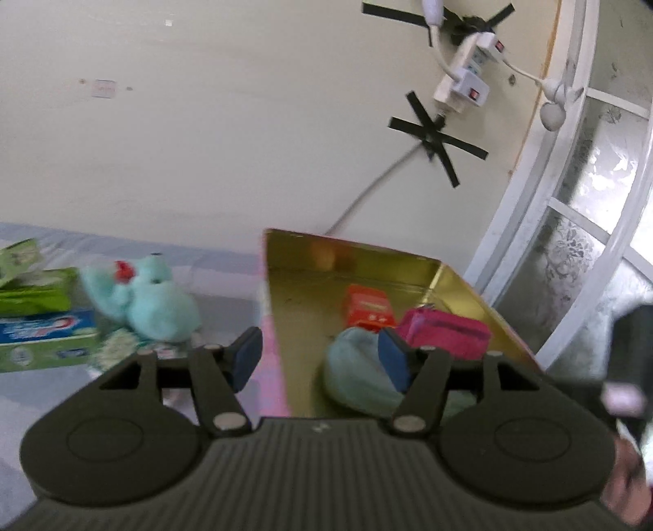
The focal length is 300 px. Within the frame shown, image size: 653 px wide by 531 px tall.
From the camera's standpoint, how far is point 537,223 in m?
0.54

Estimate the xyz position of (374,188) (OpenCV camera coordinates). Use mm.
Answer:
(82, -130, 477)

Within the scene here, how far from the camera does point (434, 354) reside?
0.311ft

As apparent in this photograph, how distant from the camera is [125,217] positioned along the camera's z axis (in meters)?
0.37

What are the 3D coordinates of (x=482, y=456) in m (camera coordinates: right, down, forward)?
(0.032, 0.038, 0.047)

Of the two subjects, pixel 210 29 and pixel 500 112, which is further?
pixel 500 112

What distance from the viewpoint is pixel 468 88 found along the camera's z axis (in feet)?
1.16

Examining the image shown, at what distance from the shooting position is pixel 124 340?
0.21 meters

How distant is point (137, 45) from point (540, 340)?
0.85m

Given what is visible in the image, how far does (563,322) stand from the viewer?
0.43 metres

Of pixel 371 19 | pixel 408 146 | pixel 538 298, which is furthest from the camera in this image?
pixel 538 298

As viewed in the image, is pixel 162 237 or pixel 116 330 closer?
pixel 116 330

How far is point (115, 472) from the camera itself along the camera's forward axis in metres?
0.04

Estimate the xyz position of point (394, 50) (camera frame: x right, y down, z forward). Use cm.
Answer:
(10.5, -32.6, 35.7)

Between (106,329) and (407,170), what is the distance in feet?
1.56

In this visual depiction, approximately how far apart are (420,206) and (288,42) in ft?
1.16

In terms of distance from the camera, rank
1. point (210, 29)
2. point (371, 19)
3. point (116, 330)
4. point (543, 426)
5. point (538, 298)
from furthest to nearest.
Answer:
point (538, 298) → point (371, 19) → point (210, 29) → point (116, 330) → point (543, 426)

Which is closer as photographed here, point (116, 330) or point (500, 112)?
point (116, 330)

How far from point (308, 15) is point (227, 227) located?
1.087 feet

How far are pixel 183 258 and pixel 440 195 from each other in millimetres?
448

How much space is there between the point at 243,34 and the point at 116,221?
315mm

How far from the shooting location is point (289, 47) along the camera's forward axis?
0.32 metres

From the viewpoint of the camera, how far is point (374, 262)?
447 mm
